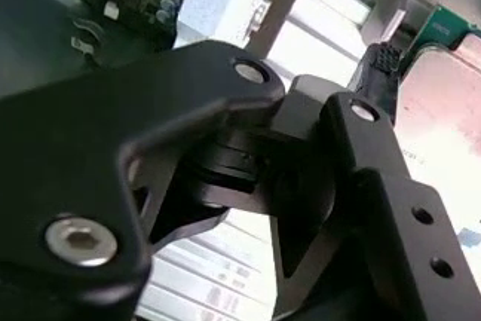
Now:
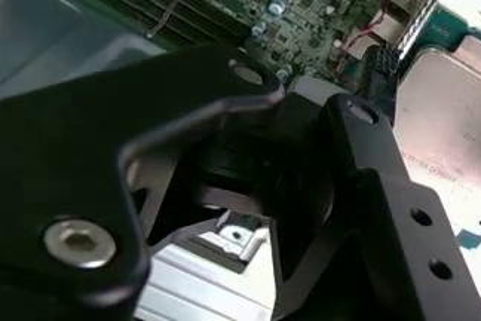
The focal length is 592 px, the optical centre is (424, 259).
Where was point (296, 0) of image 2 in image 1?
out of view
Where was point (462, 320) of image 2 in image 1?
on the gripper
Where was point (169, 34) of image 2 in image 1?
out of view
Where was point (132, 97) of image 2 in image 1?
on the gripper
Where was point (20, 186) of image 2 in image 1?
on the gripper
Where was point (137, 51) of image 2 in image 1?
out of view
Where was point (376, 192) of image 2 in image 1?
on the gripper
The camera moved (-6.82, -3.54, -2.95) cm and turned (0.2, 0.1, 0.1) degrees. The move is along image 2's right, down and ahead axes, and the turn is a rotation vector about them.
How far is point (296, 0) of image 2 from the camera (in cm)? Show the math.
Match in image 1: out of view, so can't triangulate
Depth ≈ 37.6 cm
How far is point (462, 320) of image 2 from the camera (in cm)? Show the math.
Match in image 1: it moves with the camera, so can't triangulate
Depth ≈ 7.8 cm
